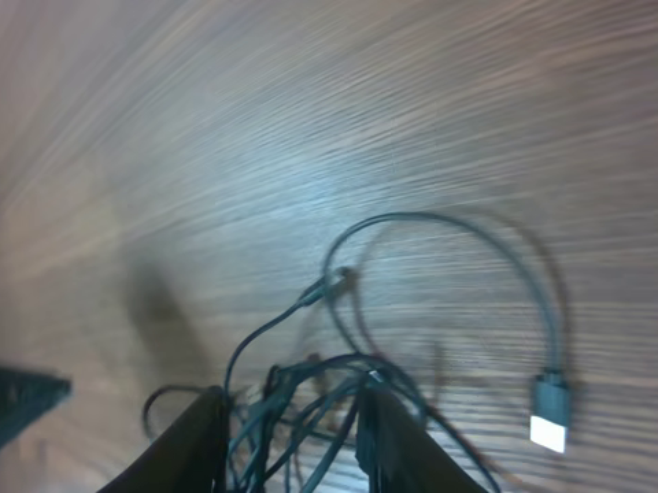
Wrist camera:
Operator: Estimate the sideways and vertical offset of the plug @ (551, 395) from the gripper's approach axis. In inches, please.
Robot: It's 4.2in right and 2.5in down in the gripper's frame.
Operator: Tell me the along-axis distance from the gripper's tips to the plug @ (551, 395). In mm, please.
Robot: Roughly 71mm ahead of the tips.
